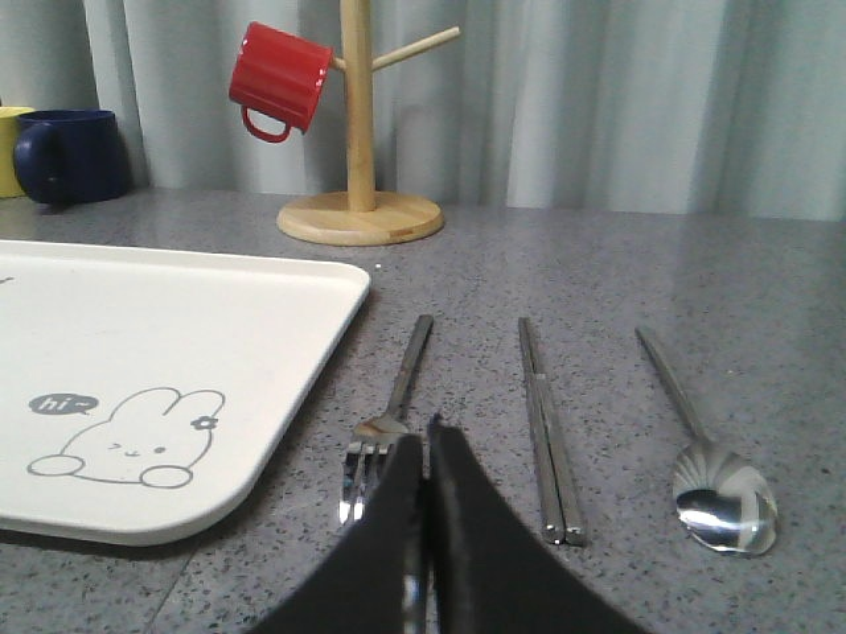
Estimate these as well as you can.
(1) After a quarter turn to the right, which edge would the slim shiny silver utensil at <562, 518> be closer to, the bottom or top?
Solution: bottom
(2) If the gripper must move toward the slim shiny silver utensil at <562, 518>, should it shift right or left in the camera image?
Solution: right
(3) To approach the spoon at <723, 498> from the side facing the fork at <374, 435>, do I come in from the left or right, in the camera view?
Solution: left
(4) To extend this photo's scene beyond the spoon at <723, 498>, continuing away from the gripper, should I add canvas on the left or right edge?
Solution: right
